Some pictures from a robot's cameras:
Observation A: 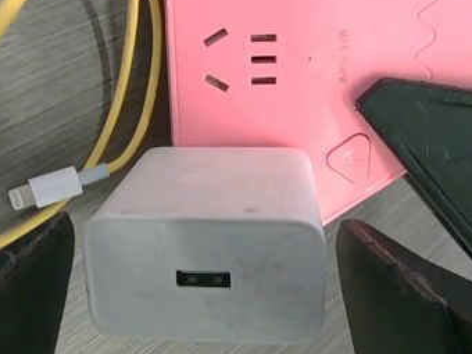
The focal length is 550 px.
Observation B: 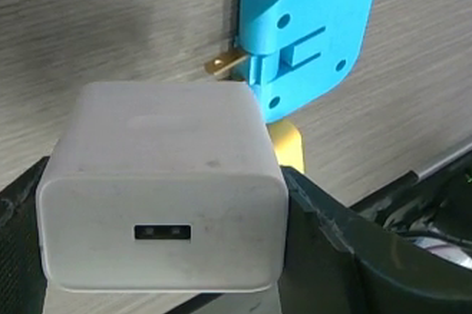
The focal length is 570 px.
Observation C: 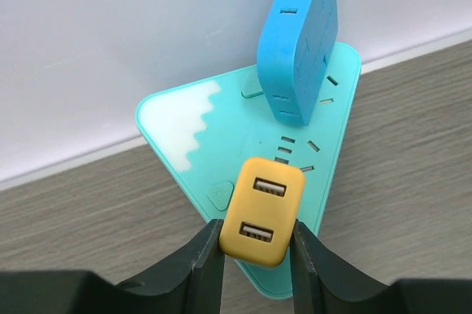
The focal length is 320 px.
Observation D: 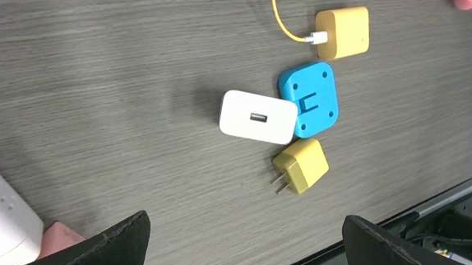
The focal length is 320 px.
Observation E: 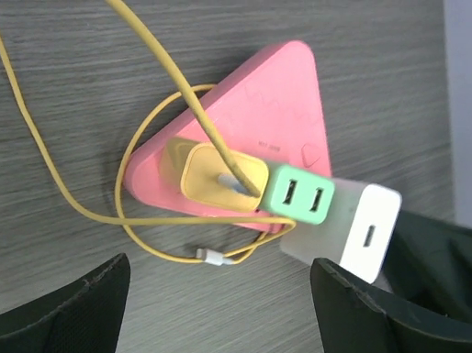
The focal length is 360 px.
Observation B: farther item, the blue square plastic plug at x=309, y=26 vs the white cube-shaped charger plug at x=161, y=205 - The blue square plastic plug
